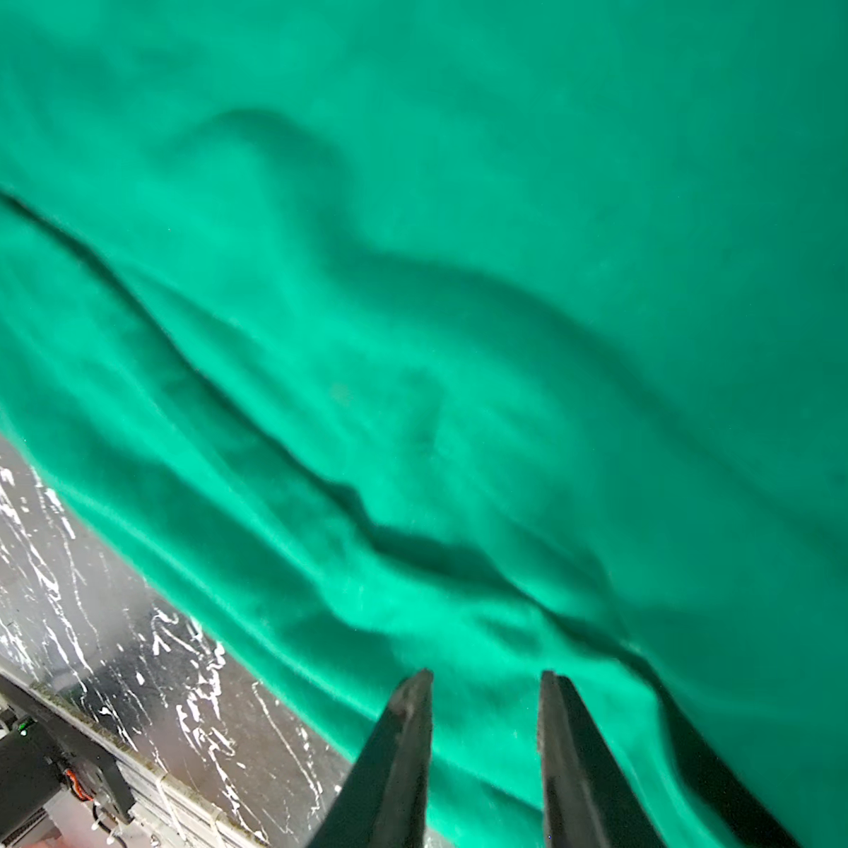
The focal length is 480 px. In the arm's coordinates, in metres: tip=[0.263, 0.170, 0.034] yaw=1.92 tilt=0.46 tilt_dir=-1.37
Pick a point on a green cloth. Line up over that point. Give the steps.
Green cloth: at (588, 340)
Going straight down, the gripper lands at: (535, 612)
Gap right in the image ~ 0.009 m
Gap up in the image ~ 0.066 m
Image right, in the arm's axes = (cos(yaw), sin(yaw)) = (cos(1.92), sin(1.92)) = (-0.342, 0.940)
Image up, in the arm's axes = (-sin(yaw), cos(yaw)) = (-0.940, -0.342)
Move = gap right * image right + gap up * image up = 0.009 * (-0.342, 0.940) + 0.066 * (-0.940, -0.342) = (-0.065, -0.014) m
New position = tip + move = (0.263, 0.170) + (-0.065, -0.014) = (0.198, 0.156) m
Distance to move = sqrt((-0.065)**2 + (-0.014)**2) = 0.066 m
Already lined up (within 0.02 m)? 0.066 >= 0.02, so no
